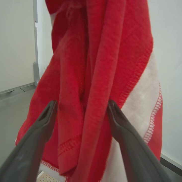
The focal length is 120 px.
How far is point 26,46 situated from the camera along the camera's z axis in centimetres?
72.6

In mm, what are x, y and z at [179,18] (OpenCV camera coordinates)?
(299, -247, 424)

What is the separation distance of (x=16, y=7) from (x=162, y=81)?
76.9 centimetres

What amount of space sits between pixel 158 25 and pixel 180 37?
89 mm

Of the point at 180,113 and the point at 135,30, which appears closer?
the point at 135,30

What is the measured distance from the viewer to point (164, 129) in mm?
548

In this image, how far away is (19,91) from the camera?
827 mm

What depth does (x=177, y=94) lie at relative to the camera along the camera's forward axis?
0.485 m

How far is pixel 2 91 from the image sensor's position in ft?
2.345

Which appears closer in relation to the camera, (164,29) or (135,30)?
(135,30)

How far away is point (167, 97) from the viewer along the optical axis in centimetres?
50.9

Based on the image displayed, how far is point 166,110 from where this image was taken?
52.4 centimetres

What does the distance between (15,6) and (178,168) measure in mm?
1117

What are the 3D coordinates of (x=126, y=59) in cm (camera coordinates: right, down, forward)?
(2.9, -2.6, 10.4)

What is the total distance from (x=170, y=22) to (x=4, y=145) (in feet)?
2.857

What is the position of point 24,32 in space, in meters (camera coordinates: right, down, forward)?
(-0.369, -0.327, 0.685)

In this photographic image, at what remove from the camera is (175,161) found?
54.3 centimetres

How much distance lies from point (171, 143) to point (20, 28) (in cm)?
95.8

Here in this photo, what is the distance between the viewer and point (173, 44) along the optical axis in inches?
17.91

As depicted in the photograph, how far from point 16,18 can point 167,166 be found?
1.065 metres
